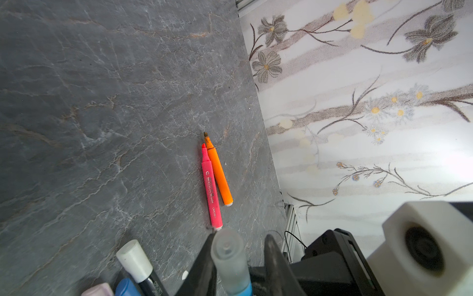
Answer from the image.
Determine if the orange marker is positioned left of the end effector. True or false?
true
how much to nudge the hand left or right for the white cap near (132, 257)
left by 9.2 cm
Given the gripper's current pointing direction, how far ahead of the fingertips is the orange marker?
~15.7 cm
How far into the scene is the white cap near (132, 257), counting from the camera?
~14.0 cm
